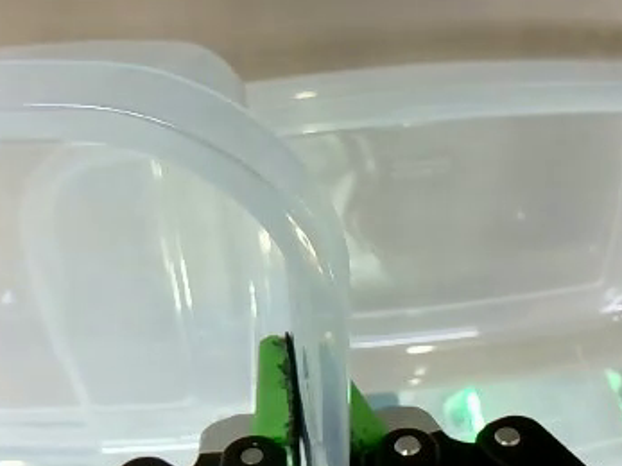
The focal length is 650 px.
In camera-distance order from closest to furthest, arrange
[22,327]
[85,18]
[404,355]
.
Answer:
1. [85,18]
2. [22,327]
3. [404,355]

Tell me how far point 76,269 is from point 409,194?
0.576 ft

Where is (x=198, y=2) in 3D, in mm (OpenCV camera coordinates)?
(-49, -101, 271)

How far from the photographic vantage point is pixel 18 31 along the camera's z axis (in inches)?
10.63

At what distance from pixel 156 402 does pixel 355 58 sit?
0.742ft

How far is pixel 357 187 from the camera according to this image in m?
0.325

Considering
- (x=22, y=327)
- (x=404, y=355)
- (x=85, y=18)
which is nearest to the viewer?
(x=85, y=18)

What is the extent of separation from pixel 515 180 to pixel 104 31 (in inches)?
8.48

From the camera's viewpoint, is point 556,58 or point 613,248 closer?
point 556,58

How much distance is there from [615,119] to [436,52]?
106 millimetres

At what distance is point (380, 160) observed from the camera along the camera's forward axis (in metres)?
0.318

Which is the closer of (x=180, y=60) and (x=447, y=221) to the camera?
(x=180, y=60)

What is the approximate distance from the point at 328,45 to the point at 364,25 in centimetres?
1.9

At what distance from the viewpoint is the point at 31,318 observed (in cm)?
33.3

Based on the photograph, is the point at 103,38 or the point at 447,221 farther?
the point at 447,221

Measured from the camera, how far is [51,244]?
0.313 metres

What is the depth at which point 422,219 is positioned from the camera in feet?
1.103

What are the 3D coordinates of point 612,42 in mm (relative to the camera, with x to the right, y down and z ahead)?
(150, -94, 291)

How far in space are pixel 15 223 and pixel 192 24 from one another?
133 mm

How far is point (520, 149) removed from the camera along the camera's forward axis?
1.046 feet

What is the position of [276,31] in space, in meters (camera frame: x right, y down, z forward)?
(-0.015, -0.090, 0.281)

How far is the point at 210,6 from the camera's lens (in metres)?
0.273

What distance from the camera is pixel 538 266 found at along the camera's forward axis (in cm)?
35.8
